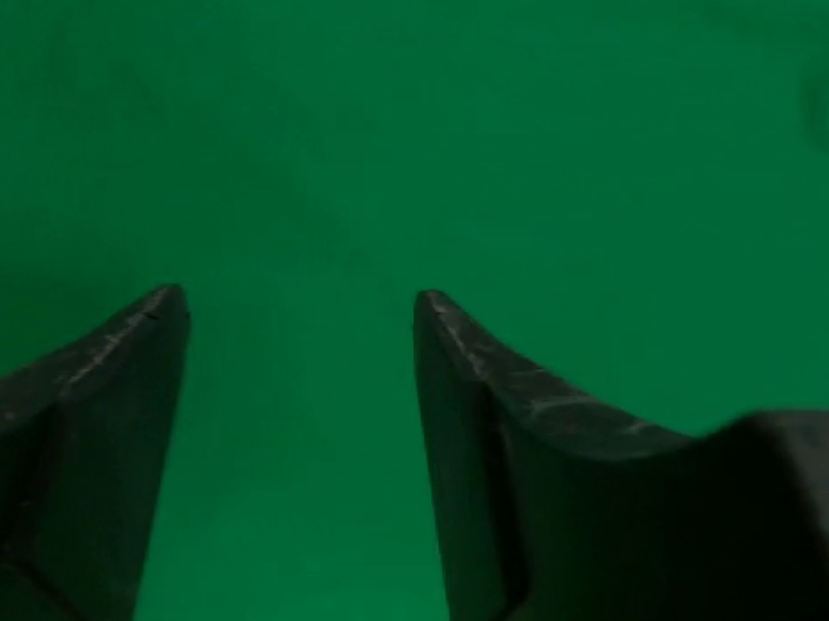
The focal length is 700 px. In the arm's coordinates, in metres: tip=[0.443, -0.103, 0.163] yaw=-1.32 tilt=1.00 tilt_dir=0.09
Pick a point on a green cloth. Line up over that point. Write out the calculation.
Green cloth: pixel (309, 95)
Spot straight below the gripper: (225, 299)
Error right in the picture ~ 0.035 m
Error up in the picture ~ 0.087 m
Picture right, in the arm's axes = (cos(yaw), sin(yaw)) = (cos(-1.32), sin(-1.32)) = (0.248, -0.969)
Picture up, in the arm's axes = (-sin(yaw), cos(yaw)) = (0.969, 0.248)
Move = error right * picture right + error up * picture up = 0.035 * (0.248, -0.969) + 0.087 * (0.969, 0.248) = (0.093, -0.012) m
Target = tip + move = (0.443, -0.103) + (0.093, -0.012) = (0.536, -0.115) m
Distance to move = sqrt(0.093**2 + (-0.012)**2) = 0.094 m
Lined up before moving (within 0.02 m)? 0.094 >= 0.02, so no
